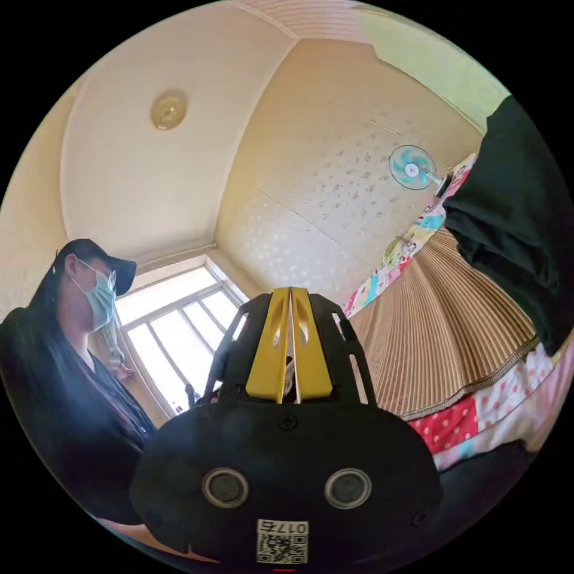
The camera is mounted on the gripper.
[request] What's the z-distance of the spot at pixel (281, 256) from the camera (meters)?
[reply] Roughly 2.538 meters
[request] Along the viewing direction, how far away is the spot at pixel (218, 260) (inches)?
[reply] Roughly 120.2 inches
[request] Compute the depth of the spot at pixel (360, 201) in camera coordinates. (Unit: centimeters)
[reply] Roughly 161.8 centimeters
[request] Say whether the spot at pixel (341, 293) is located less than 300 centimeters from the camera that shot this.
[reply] Yes
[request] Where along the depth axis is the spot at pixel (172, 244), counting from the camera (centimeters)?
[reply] Roughly 253.7 centimeters
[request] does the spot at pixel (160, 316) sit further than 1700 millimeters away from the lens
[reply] Yes
